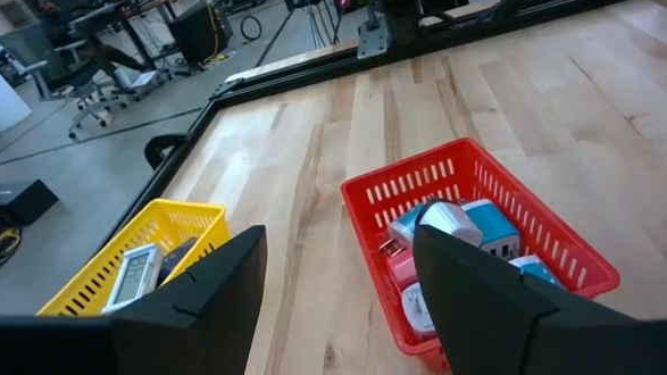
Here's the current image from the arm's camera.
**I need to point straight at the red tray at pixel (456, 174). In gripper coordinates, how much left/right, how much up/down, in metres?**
0.112 m to the right / 0.050 m down

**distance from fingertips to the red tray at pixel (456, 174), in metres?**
0.228 m

